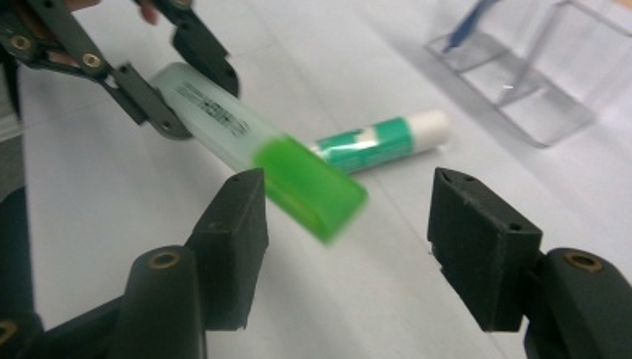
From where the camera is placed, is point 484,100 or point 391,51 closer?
point 484,100

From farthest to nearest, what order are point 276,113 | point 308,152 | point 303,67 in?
point 303,67, point 276,113, point 308,152

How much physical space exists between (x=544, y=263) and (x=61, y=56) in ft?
0.569

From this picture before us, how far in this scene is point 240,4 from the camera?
32.6cm

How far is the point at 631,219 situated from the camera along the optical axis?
20.5 cm

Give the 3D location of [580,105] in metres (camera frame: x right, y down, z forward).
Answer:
(0.150, -0.042, 0.199)

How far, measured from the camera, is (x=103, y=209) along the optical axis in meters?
0.214

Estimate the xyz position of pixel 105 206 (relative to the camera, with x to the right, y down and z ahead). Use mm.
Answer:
(-129, 16, 216)

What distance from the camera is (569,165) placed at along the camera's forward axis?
0.226 m

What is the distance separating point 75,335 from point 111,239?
0.168 meters

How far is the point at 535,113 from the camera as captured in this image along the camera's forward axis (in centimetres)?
23.0

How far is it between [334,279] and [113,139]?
7.03 inches

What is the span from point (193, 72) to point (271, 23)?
174 mm

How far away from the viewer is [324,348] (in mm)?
172

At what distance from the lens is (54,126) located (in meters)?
0.249

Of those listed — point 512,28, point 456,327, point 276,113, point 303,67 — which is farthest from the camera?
point 303,67

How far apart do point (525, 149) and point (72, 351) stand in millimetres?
256

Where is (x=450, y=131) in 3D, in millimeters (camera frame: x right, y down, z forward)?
(92, -33, 242)

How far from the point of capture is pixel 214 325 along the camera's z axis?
7.4 centimetres

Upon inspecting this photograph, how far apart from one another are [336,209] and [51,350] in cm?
8.7

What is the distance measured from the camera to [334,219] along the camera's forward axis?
0.409 feet

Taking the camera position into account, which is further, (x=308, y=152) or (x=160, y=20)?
(x=160, y=20)

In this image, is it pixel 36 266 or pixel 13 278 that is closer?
pixel 36 266
